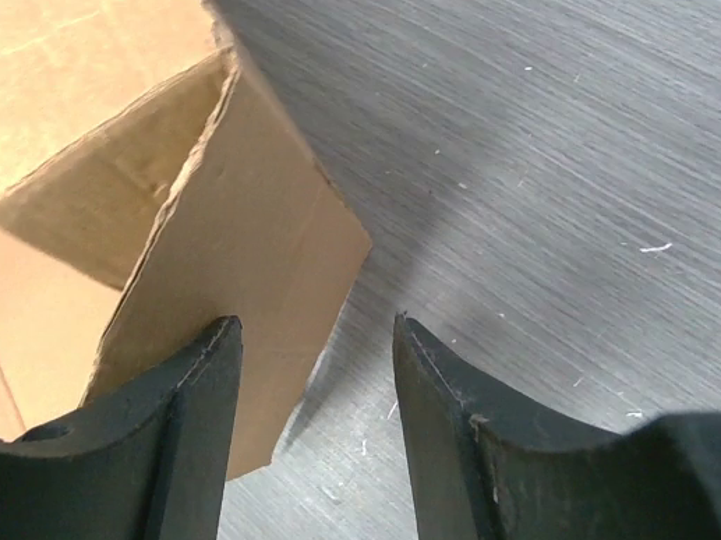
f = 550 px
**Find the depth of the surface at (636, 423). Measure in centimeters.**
24.4 centimeters.

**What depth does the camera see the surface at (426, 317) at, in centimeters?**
26.9 centimeters.

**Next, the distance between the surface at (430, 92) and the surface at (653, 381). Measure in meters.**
0.168 meters.

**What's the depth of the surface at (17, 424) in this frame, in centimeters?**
31.4 centimeters.

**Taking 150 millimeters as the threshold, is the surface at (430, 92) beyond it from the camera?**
Yes.

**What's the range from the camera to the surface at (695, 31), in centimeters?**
25.1 centimeters.

